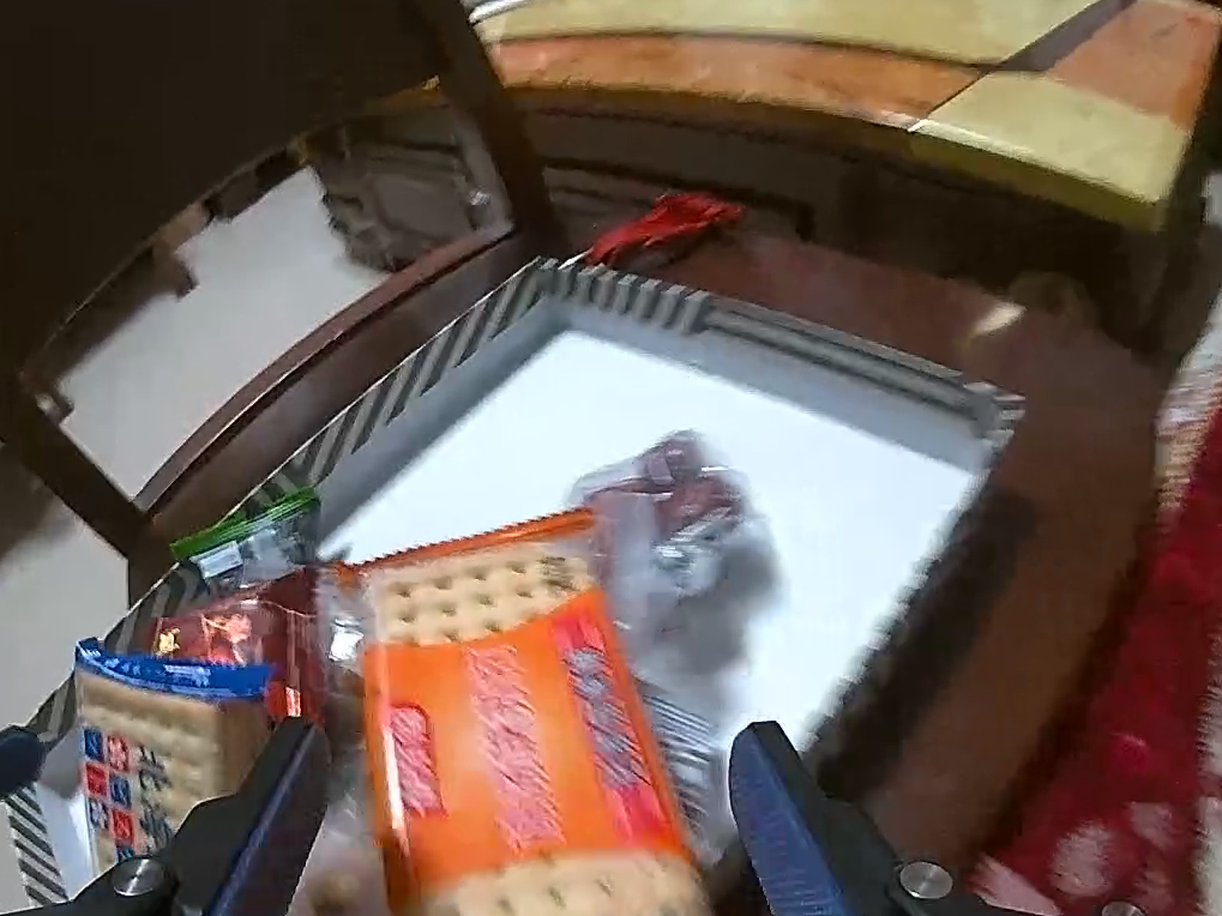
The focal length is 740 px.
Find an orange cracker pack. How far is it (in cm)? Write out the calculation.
Position in the image: (523, 794)
Opposite edges: (370, 820), (659, 749)
Apparent size = √((659 - 370)² + (820 - 749)²) = 298 px
True size ≈ 5.8 cm
Depth = focal length × true size / apparent size = 740 × 5.8 / 298 = 14.4 cm
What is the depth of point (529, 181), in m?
0.413
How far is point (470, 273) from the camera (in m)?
0.420
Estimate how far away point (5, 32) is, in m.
0.217
